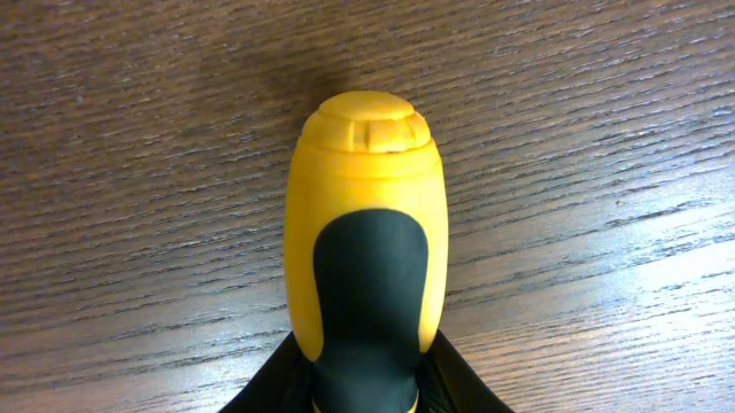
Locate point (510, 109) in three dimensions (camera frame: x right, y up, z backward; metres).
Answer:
(0.030, 0.021, -0.079)

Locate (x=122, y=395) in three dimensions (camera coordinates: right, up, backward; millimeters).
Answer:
(-70, -54, -105)

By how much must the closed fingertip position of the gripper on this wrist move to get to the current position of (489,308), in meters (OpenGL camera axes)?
(0.032, 0.008, 0.000)

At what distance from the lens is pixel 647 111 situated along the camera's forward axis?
0.079m

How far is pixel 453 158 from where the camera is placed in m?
0.083

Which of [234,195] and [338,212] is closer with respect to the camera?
[338,212]

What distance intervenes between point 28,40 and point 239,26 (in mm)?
44

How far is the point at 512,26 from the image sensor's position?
0.074 m

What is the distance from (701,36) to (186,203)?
0.377 feet

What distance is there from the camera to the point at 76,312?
0.096 m

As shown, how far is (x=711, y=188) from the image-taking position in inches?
3.31

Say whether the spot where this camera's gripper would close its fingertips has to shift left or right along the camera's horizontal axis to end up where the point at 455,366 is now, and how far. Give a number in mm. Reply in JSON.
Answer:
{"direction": "right", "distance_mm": 17}

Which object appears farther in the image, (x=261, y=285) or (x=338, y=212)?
(x=261, y=285)

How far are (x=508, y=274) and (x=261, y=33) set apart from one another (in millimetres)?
78

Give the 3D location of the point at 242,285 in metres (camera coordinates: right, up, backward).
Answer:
(-0.031, -0.020, -0.093)

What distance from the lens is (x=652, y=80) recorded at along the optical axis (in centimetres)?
7.7

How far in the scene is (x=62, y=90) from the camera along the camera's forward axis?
0.079 metres

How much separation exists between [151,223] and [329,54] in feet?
0.188

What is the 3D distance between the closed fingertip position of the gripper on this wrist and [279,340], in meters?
0.023

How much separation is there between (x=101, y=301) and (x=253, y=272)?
0.135ft

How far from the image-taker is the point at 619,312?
9.5 cm

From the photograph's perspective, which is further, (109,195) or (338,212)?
(109,195)

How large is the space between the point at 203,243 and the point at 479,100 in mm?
72

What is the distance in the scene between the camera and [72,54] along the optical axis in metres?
0.077
